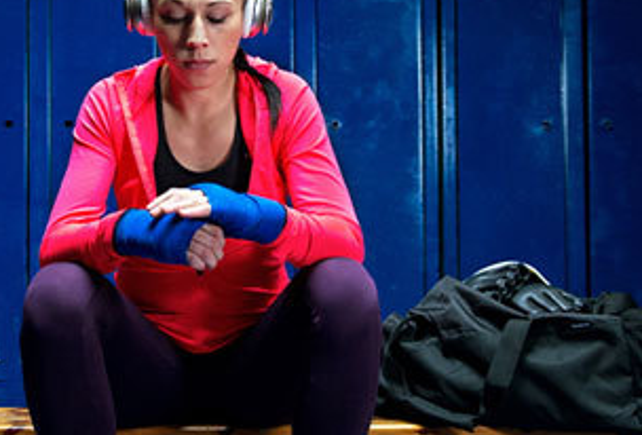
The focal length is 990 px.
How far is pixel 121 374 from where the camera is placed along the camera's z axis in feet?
5.18

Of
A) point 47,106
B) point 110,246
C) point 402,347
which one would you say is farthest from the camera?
point 47,106

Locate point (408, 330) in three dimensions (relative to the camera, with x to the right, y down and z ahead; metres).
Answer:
(0.16, 0.22, 1.92)

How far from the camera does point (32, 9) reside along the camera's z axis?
10.1 ft

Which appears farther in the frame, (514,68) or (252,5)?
(514,68)

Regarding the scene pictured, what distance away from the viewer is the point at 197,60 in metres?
1.60

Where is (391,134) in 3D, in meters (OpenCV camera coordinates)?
(0.22, -0.27, 3.21)

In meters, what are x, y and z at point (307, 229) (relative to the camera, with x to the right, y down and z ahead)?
(-0.02, 0.02, 1.58)

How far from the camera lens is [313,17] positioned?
3.19 m

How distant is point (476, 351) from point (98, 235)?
74 centimetres

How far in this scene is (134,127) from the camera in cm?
168

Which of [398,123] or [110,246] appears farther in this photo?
[398,123]

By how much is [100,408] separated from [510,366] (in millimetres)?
730

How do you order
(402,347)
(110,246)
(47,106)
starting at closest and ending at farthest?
(110,246)
(402,347)
(47,106)

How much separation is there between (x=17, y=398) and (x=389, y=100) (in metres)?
1.52

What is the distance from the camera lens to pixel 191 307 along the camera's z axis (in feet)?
5.46

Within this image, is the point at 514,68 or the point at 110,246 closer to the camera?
the point at 110,246

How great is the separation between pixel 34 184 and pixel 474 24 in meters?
1.51

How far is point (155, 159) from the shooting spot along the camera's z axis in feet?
5.53

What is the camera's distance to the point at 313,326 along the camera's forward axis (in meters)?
1.54

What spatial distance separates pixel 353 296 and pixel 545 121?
6.30ft

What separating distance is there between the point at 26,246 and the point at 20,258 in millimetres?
45

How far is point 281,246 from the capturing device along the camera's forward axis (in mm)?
1580
